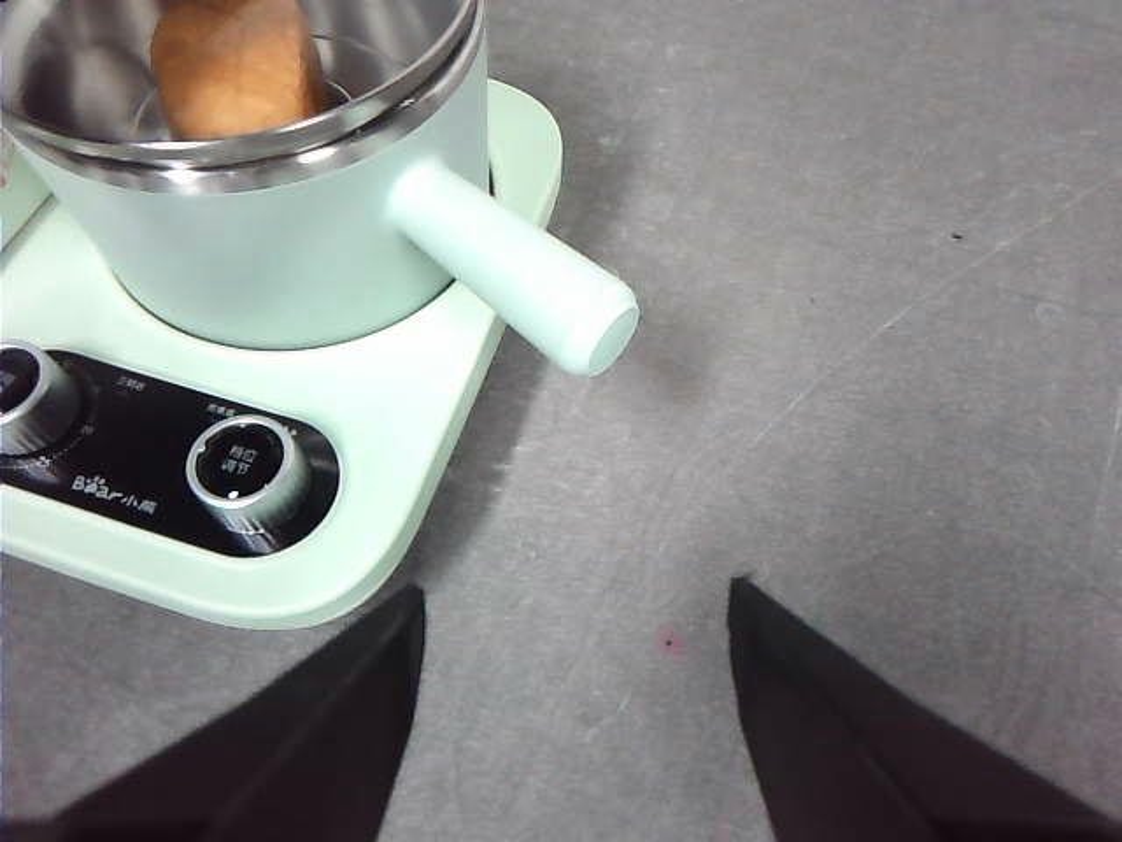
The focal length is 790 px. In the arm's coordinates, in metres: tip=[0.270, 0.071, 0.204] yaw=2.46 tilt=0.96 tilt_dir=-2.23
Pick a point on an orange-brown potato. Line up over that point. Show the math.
Orange-brown potato: at (237, 60)
Going straight down, the gripper lands at: (581, 799)
Gap right in the image ≈ -0.106 m
Gap up in the image ≈ 0.180 m
Image right, in the arm's axes = (cos(yaw), sin(yaw)) = (cos(2.46), sin(2.46)) = (-0.777, 0.630)
Image up, in the arm's axes = (-sin(yaw), cos(yaw)) = (-0.630, -0.777)
Move = gap right · image right + gap up · image up = -0.106 · (-0.777, 0.630) + 0.180 · (-0.630, -0.777) = (-0.031, -0.207) m
Target = tip + move = (0.270, 0.071) + (-0.031, -0.207) = (0.239, -0.136) m
Distance to move = √((-0.031)² + (-0.207)²) = 0.209 m
Lined up already (within 0.02 m)? 0.209 ≥ 0.02, so no
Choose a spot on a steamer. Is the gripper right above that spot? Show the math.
Steamer: at (265, 230)
Going straight down, the gripper lands at: (581, 799)
Gap right in the image ≈ -0.096 m
Gap up in the image ≈ 0.134 m
Image right, in the arm's axes = (cos(yaw), sin(yaw)) = (cos(2.46), sin(2.46)) = (-0.777, 0.630)
Image up, in the arm's axes = (-sin(yaw), cos(yaw)) = (-0.630, -0.777)
Move = gap right · image right + gap up · image up = -0.096 · (-0.777, 0.630) + 0.134 · (-0.630, -0.777) = (-0.010, -0.165) m
Target = tip + move = (0.270, 0.071) + (-0.010, -0.165) = (0.260, -0.094) m
Distance to move = √((-0.010)² + (-0.165)²) = 0.165 m
Lined up (within 0.02 m)? 0.165 ≥ 0.02, so no
